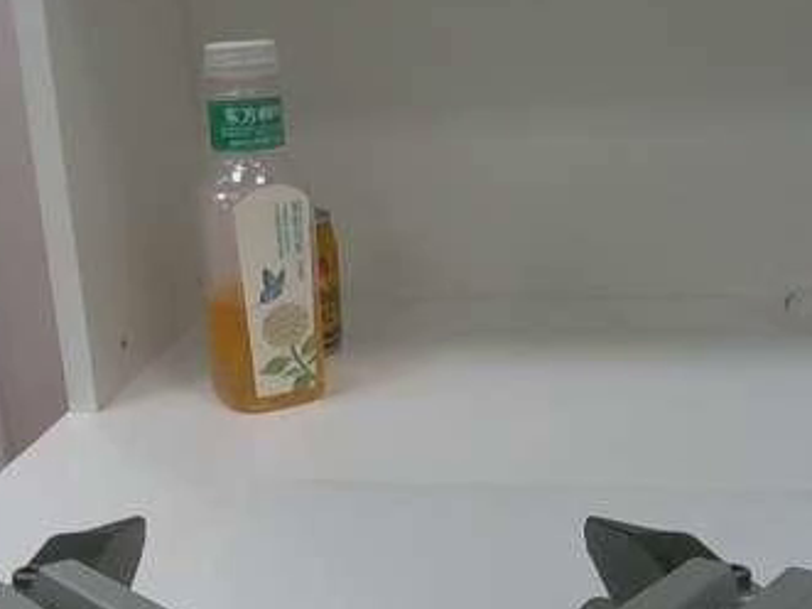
The longest side of the bottle at pixel <261, 295> is approximately 20.1 cm.
The physical width of the bottle at pixel <261, 295> comes out to 5.8 cm.
The camera depth at the bottle at pixel <261, 295> is 53.1 cm.
